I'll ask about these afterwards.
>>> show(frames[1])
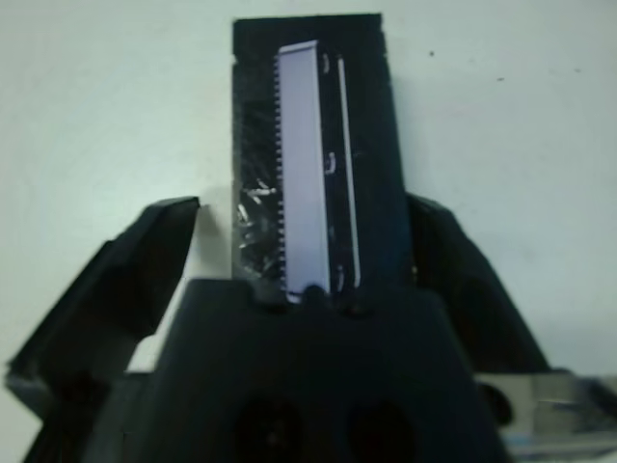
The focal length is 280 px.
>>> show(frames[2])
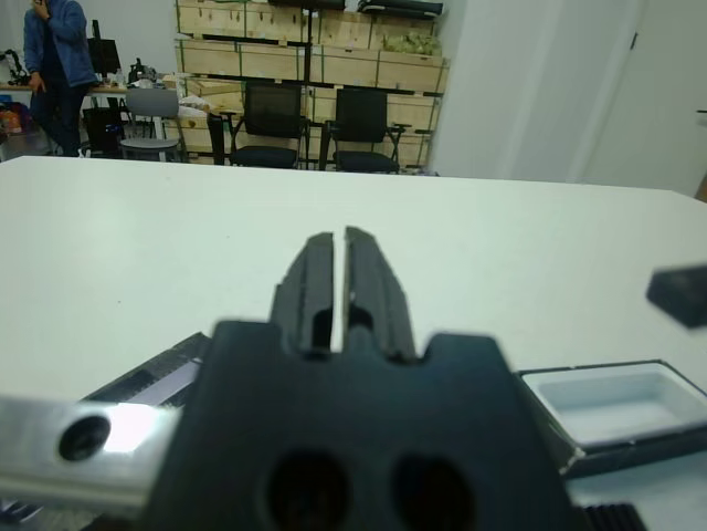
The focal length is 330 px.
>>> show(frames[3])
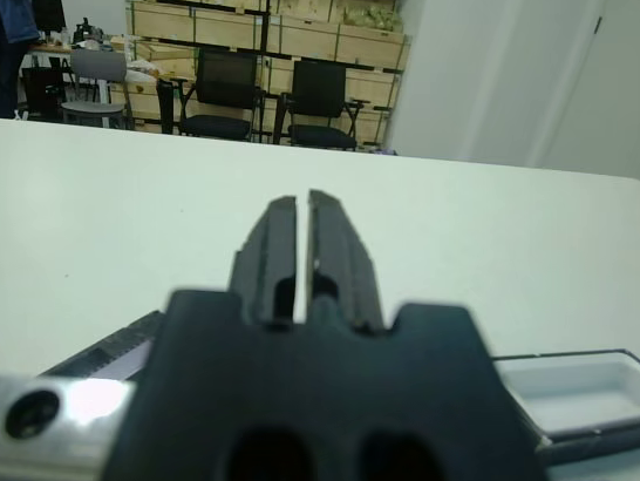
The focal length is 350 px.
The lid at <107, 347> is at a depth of 15.1 centimetres.
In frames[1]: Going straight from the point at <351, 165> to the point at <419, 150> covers 4.2 centimetres.
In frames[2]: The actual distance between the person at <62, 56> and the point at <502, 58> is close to 297.8 centimetres.
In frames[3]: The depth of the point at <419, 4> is 225.6 centimetres.
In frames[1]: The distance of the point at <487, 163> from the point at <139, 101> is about 13.8 centimetres.
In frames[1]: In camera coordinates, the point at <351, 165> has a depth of 8.3 centimetres.
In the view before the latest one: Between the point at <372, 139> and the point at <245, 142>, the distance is 91.5 centimetres.
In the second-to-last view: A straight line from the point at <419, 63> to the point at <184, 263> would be 253.9 centimetres long.
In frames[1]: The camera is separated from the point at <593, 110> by 11.0 centimetres.
